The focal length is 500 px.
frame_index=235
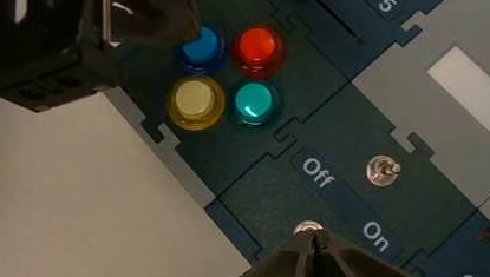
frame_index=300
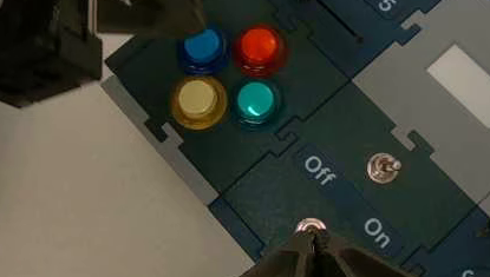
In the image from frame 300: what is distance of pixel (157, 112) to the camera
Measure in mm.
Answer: 301 millimetres.
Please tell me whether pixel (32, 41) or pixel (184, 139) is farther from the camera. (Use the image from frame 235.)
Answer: Pixel (184, 139).
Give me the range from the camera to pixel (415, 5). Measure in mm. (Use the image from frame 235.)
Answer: 296 millimetres.
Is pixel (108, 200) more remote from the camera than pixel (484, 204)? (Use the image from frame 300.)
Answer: Yes.
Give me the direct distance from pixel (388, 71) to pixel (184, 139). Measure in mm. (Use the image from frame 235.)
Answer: 123 millimetres.
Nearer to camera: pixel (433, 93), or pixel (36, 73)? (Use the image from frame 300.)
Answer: Pixel (36, 73).
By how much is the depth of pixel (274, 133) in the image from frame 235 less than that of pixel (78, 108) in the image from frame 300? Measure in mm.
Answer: 109 millimetres.
